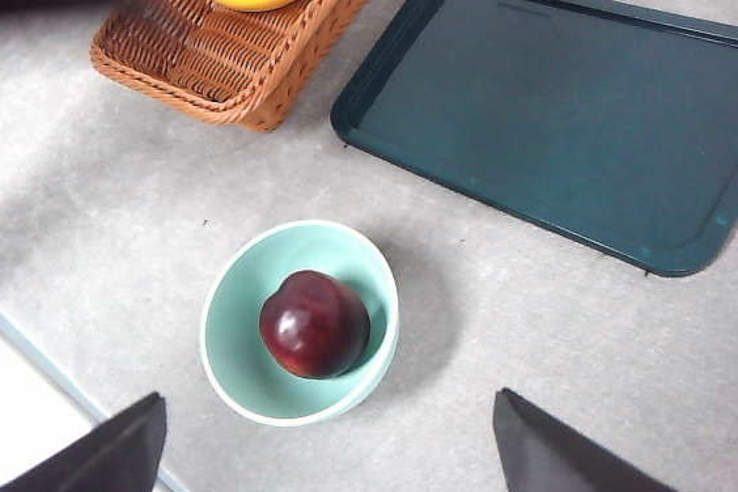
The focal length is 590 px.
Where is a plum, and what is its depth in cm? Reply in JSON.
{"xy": [316, 323], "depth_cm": 32.2}
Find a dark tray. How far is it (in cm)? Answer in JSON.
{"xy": [555, 113], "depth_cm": 38.1}
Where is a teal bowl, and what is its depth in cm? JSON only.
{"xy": [229, 374], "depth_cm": 34.3}
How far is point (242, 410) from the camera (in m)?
0.321
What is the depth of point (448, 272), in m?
0.369
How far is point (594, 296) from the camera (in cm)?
33.2
